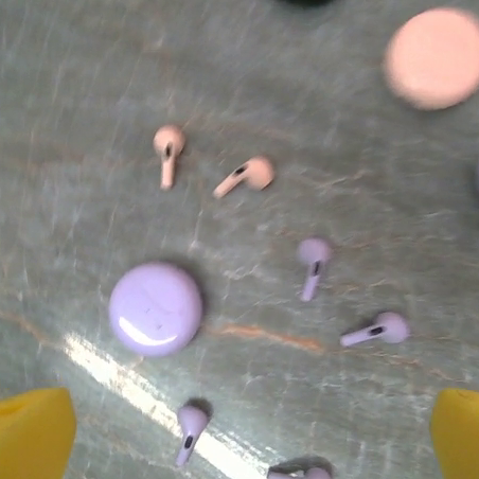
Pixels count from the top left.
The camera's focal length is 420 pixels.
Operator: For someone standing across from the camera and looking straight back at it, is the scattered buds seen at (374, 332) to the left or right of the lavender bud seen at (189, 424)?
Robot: Left.
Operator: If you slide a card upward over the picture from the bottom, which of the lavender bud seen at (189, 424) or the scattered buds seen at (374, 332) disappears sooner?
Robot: The lavender bud.
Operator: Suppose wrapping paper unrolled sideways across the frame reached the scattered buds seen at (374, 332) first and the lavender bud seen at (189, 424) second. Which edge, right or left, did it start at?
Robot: Right.
